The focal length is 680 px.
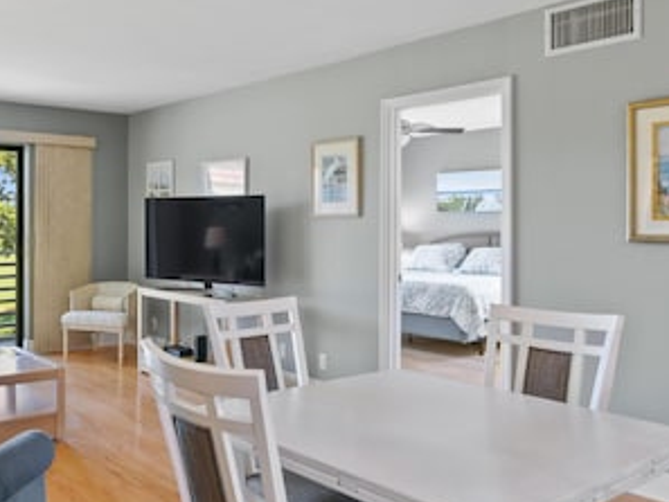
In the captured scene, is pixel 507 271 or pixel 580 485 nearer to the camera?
pixel 580 485

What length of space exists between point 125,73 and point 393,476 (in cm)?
410

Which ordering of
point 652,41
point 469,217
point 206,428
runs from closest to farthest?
point 206,428, point 652,41, point 469,217

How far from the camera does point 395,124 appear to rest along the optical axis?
446 centimetres

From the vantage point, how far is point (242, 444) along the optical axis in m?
1.58

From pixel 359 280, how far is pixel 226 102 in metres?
2.04

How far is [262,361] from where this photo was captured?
2609 mm

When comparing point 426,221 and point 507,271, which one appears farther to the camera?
point 426,221

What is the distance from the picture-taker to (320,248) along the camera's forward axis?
4.92 m

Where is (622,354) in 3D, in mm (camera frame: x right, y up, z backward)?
(1312, -479, -3591)

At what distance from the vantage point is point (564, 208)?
12.3 feet

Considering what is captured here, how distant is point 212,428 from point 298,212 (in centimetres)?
379

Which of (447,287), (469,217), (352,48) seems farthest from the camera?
(469,217)

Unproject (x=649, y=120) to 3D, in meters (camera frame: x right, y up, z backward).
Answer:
(1.38, 0.60, -3.42)

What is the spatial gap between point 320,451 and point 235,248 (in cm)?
363

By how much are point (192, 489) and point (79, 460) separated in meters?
2.29

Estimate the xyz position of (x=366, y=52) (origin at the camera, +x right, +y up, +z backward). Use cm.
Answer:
(18, 131, -456)

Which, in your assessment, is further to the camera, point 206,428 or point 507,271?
point 507,271

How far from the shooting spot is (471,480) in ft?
5.10

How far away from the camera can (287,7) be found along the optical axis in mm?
3515

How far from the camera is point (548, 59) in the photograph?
375cm

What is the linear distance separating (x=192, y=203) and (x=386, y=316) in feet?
6.31

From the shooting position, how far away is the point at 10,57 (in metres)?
4.18
